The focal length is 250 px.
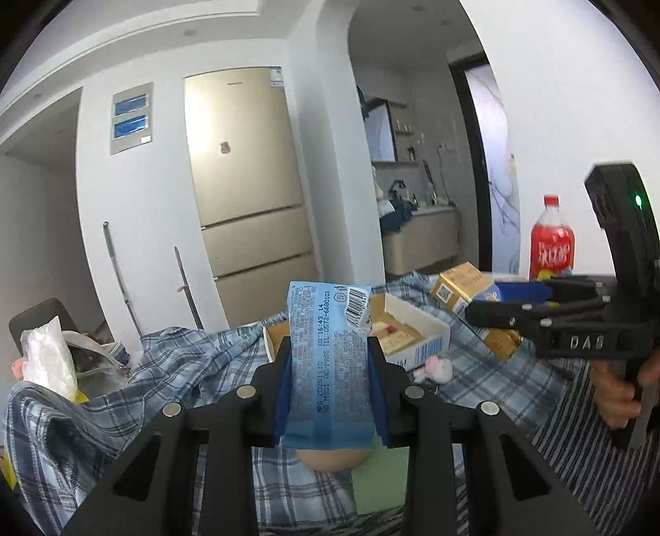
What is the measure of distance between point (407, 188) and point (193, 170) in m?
1.761

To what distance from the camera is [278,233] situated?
1201mm

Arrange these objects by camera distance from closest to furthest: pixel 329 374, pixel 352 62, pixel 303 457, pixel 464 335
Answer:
1. pixel 329 374
2. pixel 303 457
3. pixel 464 335
4. pixel 352 62

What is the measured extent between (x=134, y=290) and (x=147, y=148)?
95.2cm

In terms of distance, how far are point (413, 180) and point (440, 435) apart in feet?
7.794

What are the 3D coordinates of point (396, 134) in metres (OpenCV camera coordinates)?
(0.587, -1.280, 1.938)

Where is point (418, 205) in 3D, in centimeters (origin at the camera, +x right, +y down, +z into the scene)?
(80.5, -66.9, 215.8)

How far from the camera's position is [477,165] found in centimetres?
168.1

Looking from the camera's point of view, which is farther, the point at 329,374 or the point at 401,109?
the point at 401,109

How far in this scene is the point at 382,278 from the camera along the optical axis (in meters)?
1.638

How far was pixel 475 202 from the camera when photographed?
1.822m

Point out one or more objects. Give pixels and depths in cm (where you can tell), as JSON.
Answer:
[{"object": "light blue tissue packet", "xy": [327, 358], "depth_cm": 10.8}, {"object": "plaid cloth", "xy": [123, 396]}, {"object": "box", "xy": [417, 325], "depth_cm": 39.6}, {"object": "green sheet", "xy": [380, 478], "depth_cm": 16.0}, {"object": "carton", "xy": [470, 288], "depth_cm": 17.7}, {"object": "tan round cushion", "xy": [330, 459], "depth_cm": 17.6}]

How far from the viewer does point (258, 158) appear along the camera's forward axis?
107.7 centimetres

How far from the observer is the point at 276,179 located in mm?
1139

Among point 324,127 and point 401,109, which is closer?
point 324,127

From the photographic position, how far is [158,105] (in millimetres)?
1112

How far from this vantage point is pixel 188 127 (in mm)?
890

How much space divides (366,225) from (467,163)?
1173 mm
